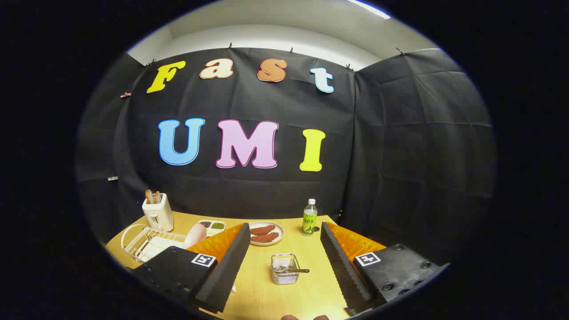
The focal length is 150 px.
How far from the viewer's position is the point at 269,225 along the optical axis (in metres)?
0.660

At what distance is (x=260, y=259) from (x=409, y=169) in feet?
2.927

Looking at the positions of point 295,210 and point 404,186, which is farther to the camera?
point 295,210

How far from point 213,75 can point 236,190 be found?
0.839 m

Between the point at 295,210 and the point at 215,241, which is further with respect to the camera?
the point at 295,210

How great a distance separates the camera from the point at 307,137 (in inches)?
34.29

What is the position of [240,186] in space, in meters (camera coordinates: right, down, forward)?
(-0.265, 0.128, 0.776)

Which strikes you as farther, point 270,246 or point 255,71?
point 255,71

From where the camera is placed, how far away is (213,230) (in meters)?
0.547

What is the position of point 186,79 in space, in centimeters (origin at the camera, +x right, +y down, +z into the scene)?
(-66.0, -64.6, 60.0)

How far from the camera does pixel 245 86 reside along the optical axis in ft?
2.386

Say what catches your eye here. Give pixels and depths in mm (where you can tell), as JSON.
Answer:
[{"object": "wire dish rack", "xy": [138, 242]}, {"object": "toaster", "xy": [157, 212]}, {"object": "green bottle", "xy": [310, 218], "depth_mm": 573}, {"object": "small wire basket", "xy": [284, 268]}, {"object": "divided dish", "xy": [212, 226], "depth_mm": 580}]

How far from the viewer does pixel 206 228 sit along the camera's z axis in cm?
55.3

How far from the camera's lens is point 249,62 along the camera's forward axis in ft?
2.319

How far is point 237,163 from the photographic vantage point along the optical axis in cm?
76.1

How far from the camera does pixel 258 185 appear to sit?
31.74 inches

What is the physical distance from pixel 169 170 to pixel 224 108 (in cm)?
52.5

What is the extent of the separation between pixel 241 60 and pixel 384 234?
5.312ft
